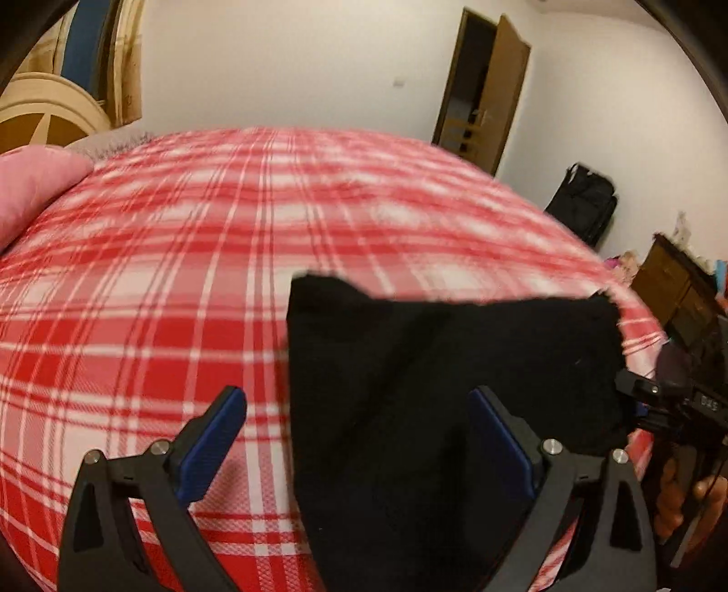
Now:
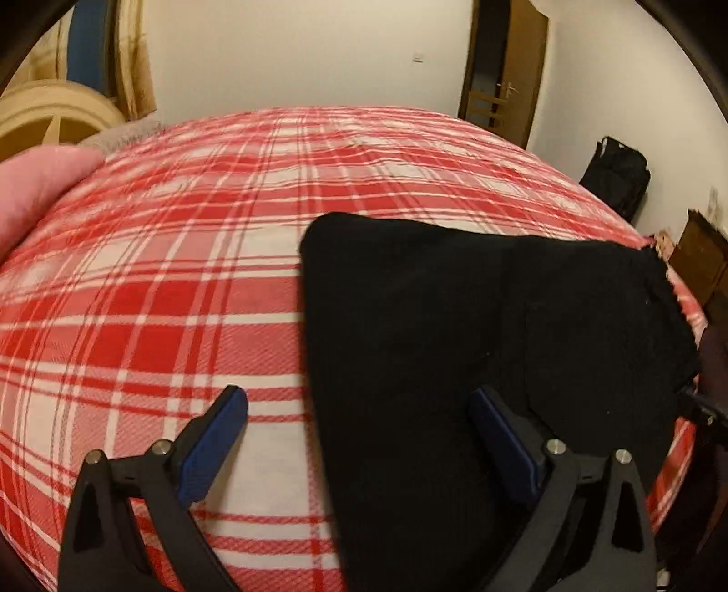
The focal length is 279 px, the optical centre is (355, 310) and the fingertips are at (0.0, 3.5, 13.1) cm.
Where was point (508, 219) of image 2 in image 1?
[487, 265]
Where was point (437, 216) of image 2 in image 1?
[431, 264]
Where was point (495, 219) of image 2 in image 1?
[476, 265]
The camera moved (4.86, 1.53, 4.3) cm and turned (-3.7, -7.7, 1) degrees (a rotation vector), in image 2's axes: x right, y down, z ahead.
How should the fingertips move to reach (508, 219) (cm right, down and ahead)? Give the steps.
In image 1: (487, 265)
Lens distortion: too large to triangulate
Depth ≈ 27.0 cm
Right of the camera ≈ 17.4 cm
Down from the camera ≈ -10.3 cm
Offset = (right, down, depth) - fingertips = (17.4, -10.3, 27.0) - (0.0, 3.5, 13.1) = (17.4, -13.8, 13.9) cm
Would closing now pinch that exact spot? no
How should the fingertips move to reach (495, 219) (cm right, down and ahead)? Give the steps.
In image 1: (476, 265)
Lens distortion: too large to triangulate
Depth ≈ 26.5 cm
Right of the camera ≈ 15.3 cm
Down from the camera ≈ -10.0 cm
Offset = (right, down, depth) - fingertips = (15.3, -10.0, 26.5) - (0.0, 3.5, 13.1) = (15.3, -13.5, 13.4) cm
Would closing now pinch that exact spot? no
